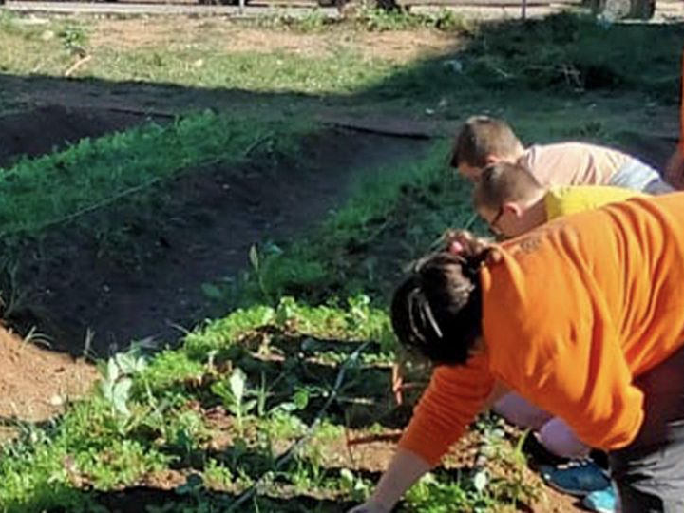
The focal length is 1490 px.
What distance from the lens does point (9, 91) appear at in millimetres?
13000

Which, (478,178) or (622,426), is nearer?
(622,426)

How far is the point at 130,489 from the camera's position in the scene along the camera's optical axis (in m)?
3.87

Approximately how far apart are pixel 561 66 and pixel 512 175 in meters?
11.1

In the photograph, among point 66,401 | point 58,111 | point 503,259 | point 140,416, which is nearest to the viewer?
point 503,259

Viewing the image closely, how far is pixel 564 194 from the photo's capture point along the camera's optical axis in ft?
12.0

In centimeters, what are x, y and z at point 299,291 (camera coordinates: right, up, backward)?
(-17, -14, -605)

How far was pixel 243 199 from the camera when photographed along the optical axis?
8.51 m

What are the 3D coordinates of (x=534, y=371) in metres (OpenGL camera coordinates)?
(0.35, -0.21, -2.74)

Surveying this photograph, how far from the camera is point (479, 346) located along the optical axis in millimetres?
2803

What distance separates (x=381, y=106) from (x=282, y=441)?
9276 mm

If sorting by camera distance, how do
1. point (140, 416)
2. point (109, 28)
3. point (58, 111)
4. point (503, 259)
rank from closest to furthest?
1. point (503, 259)
2. point (140, 416)
3. point (58, 111)
4. point (109, 28)

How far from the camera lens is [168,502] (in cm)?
380

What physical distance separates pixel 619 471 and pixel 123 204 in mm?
4894

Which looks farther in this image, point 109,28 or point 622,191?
point 109,28

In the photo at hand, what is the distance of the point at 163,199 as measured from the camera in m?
7.88

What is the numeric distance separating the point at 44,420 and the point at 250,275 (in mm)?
1828

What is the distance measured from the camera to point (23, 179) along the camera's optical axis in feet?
26.1

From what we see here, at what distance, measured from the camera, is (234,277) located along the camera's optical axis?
6973 mm

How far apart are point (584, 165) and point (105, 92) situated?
944cm

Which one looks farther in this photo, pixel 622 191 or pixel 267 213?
pixel 267 213

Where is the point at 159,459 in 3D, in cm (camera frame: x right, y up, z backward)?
(-49, -55, -403)

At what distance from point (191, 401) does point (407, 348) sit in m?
1.73
